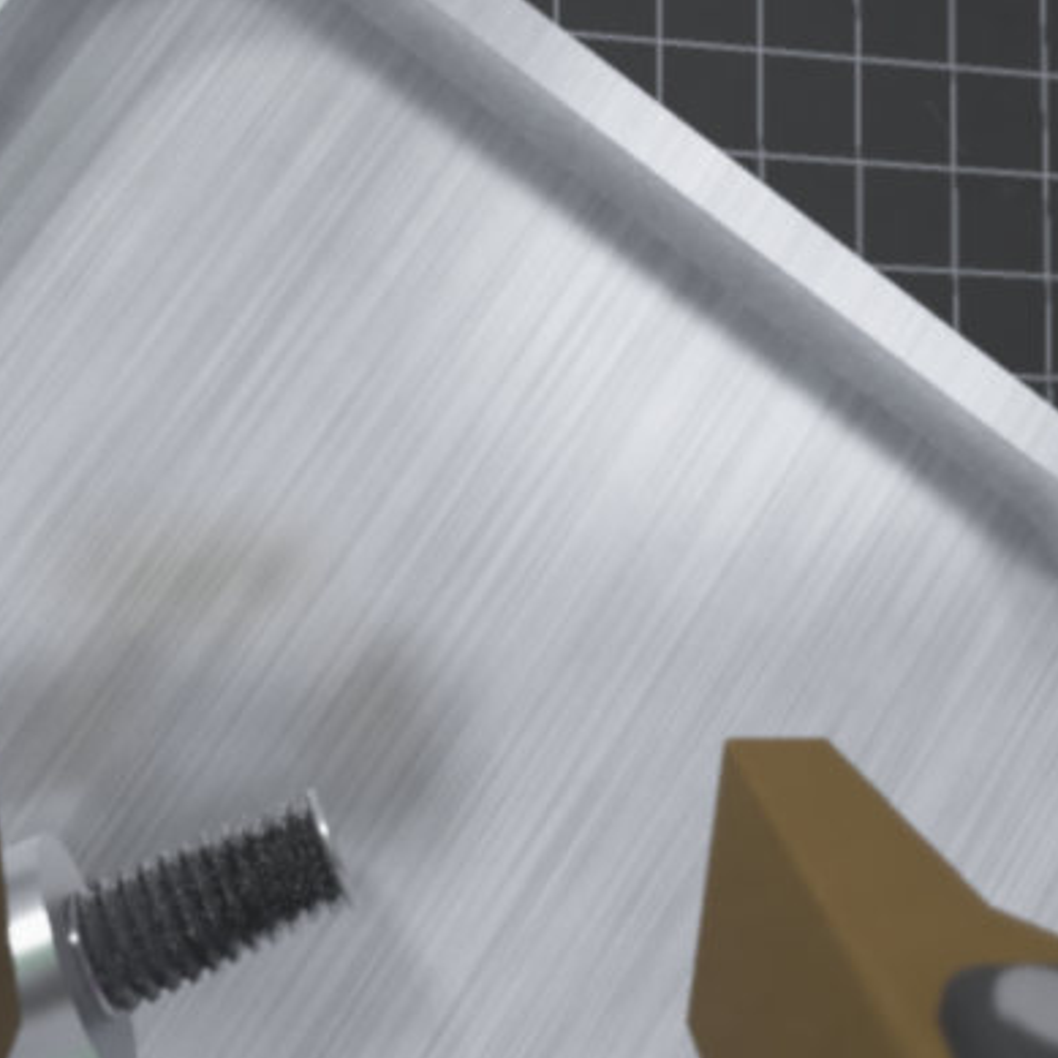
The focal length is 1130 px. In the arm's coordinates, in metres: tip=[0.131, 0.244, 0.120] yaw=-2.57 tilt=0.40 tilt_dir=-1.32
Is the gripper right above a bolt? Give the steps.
Bolt: pixel (140, 947)
Spot straight below the gripper: (282, 734)
Error right in the image ~ -0.017 m
Error up in the image ~ -0.020 m
Image right, in the arm's axes = (cos(yaw), sin(yaw)) = (cos(-2.57), sin(-2.57)) = (-0.841, -0.541)
Image up, in the arm's axes = (-sin(yaw), cos(yaw)) = (0.541, -0.841)
Move = error right * image right + error up * image up = -0.017 * (-0.841, -0.541) + (-0.020) * (0.541, -0.841) = (0.003, 0.026) m
Goal = tip + move = (0.131, 0.244) + (0.003, 0.026) = (0.134, 0.270) m
Distance to move = sqrt(0.003**2 + 0.026**2) = 0.026 m
Lined up (within 0.02 m)? 0.026 >= 0.02, so no
